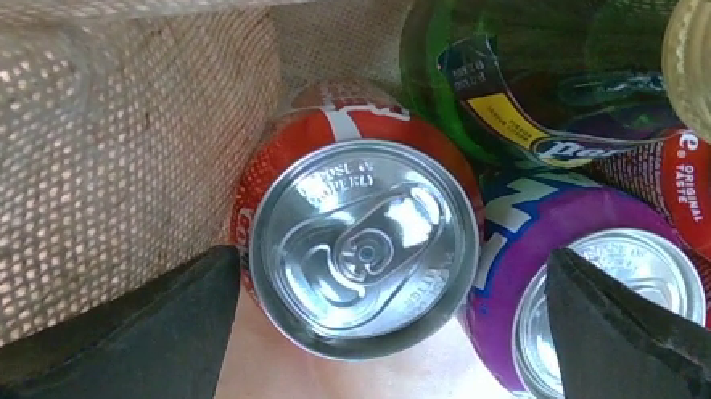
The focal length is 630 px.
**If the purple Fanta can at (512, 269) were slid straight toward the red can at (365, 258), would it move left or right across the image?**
left

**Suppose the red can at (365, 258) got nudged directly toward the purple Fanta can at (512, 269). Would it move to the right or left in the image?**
right

